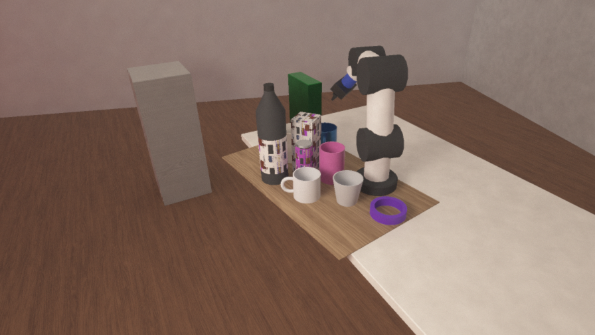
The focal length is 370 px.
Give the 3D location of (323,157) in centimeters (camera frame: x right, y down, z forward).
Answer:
(8.0, -3.1, 111.3)

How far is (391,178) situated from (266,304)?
108.7cm

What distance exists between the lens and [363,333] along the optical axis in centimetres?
169.7

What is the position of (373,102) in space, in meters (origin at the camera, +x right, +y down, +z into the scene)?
(0.206, -0.177, 0.994)

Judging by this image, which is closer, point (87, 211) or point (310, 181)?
point (310, 181)

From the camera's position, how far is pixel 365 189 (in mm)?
1088

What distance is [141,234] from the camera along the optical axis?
2.34m

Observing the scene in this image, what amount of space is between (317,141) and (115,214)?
1.95m

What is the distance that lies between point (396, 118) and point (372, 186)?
618 mm

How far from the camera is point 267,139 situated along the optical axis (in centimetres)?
107.8

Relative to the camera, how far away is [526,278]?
80.9 cm

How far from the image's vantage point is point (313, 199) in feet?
3.49

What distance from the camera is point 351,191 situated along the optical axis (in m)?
1.01

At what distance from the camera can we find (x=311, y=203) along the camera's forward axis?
3.497 ft

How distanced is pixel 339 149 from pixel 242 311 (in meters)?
1.09

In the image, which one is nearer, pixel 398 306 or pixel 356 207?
pixel 398 306

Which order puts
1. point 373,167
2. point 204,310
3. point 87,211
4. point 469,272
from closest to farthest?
point 469,272
point 373,167
point 204,310
point 87,211
